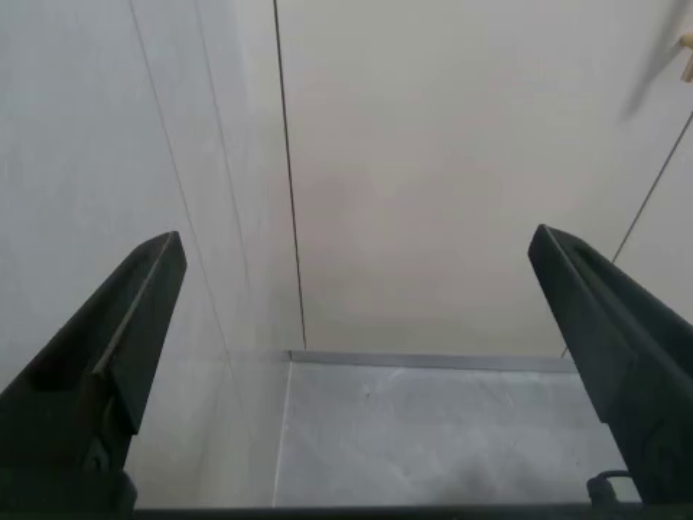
range delta the point at (x=452, y=457) minus the point at (x=663, y=200): 184 mm.
the point at (x=485, y=460) observed depth: 722 mm.
sensor-to-point at (x=280, y=436) distance: 724 mm.
d(the point at (x=485, y=460), the point at (x=280, y=436)): 316 mm.
measured depth of the point at (x=75, y=236): 164 mm.
